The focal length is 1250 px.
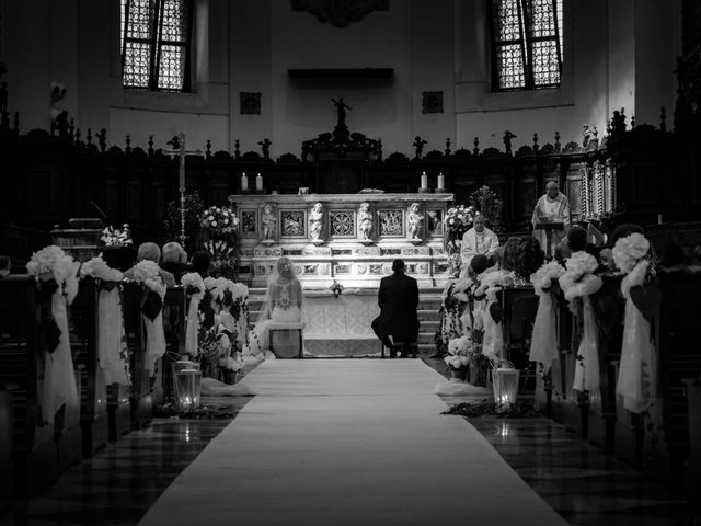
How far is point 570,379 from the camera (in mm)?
9305

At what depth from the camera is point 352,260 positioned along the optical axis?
2155 cm

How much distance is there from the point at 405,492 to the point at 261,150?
71.3 ft

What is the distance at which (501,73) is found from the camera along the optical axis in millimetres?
28359

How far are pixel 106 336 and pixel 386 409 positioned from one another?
3.00 meters

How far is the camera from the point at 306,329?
2052 centimetres

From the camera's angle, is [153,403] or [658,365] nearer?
[658,365]

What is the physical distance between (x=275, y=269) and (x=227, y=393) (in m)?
7.04

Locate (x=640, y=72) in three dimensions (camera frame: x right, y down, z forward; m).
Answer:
(5.38, -3.53, 23.28)

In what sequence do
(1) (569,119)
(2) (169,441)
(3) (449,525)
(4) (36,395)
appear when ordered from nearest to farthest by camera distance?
(3) (449,525) → (4) (36,395) → (2) (169,441) → (1) (569,119)

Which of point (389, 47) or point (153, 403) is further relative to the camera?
point (389, 47)

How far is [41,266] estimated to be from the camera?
6684mm

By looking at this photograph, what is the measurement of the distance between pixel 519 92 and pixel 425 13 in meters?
2.75

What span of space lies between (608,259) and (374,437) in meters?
2.34

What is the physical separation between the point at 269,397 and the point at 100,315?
3.63m

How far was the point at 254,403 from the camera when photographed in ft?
36.7

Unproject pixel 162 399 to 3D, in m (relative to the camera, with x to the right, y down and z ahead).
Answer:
(-1.62, 1.18, 10.83)

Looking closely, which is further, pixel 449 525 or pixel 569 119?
pixel 569 119

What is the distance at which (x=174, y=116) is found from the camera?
27.4 meters

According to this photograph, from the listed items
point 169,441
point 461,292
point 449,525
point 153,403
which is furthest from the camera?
point 461,292

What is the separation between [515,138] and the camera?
27.2 m

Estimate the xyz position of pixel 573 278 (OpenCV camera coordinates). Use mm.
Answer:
(1494, 106, 8398)

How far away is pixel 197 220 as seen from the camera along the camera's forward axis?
2197 cm
